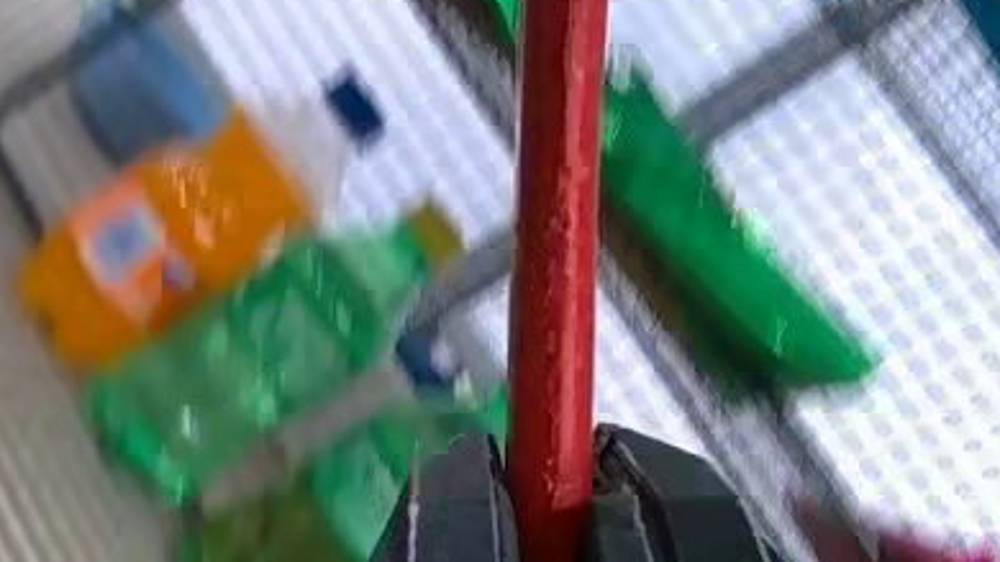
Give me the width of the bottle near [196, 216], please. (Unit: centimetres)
6.3 cm
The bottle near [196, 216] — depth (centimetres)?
40.2 cm
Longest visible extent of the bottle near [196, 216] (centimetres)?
16.6 cm
